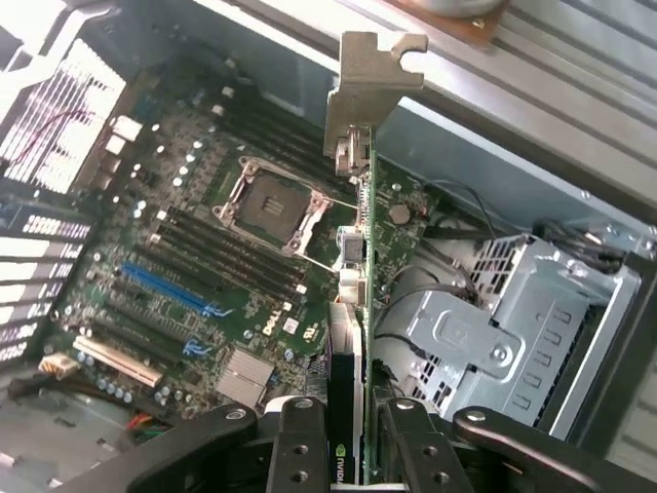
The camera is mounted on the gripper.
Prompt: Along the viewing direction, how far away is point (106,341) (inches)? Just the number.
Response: 15.2

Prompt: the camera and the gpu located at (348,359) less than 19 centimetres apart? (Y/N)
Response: Y

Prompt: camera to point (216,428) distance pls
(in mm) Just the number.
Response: 92

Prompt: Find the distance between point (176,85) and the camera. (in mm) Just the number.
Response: 399

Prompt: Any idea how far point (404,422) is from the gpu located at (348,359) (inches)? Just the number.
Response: 1.4

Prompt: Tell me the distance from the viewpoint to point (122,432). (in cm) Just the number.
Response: 33.7

